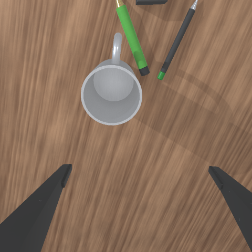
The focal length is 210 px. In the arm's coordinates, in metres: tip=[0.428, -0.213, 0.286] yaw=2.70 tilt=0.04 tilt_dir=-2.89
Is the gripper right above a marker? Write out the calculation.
Marker: at (132, 37)
Going straight down, the gripper lands at: (126, 88)
Offset right in the picture ≈ 0.007 m
Offset up in the picture ≈ 0.079 m
Picture right, in the arm's axes = (cos(yaw), sin(yaw)) = (cos(2.70), sin(2.70)) = (-0.904, 0.427)
Picture up, in the arm's axes = (-sin(yaw), cos(yaw)) = (-0.427, -0.904)
Move = offset right × picture right + offset up × picture up = 0.007 × (-0.904, 0.427) + 0.079 × (-0.427, -0.904) = (-0.040, -0.068) m
Target = tip + move = (0.428, -0.213) + (-0.040, -0.068) = (0.388, -0.281) m
Length of the move = √((-0.040)² + (-0.068)²) = 0.079 m
Lined up (within 0.02 m)? 0.079 ≥ 0.02, so no
